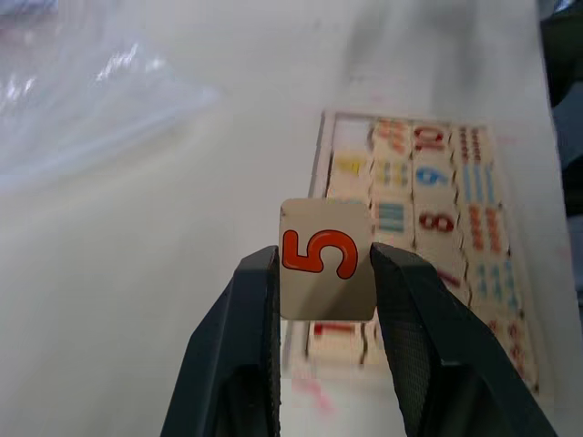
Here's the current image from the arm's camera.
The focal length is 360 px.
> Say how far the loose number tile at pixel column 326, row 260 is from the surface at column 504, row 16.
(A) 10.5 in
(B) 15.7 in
B
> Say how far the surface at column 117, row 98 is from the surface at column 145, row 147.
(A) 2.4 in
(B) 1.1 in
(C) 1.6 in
A
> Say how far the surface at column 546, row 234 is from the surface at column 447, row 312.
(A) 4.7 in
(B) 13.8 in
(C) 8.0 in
C
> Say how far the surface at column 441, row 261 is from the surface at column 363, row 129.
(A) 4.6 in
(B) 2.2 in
A
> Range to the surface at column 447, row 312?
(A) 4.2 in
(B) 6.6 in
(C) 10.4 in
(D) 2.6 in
D
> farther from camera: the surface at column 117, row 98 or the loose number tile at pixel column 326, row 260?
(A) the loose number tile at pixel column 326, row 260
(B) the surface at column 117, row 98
B
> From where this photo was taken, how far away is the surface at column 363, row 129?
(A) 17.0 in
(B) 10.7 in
B
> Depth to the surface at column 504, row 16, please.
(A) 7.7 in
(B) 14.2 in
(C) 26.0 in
B
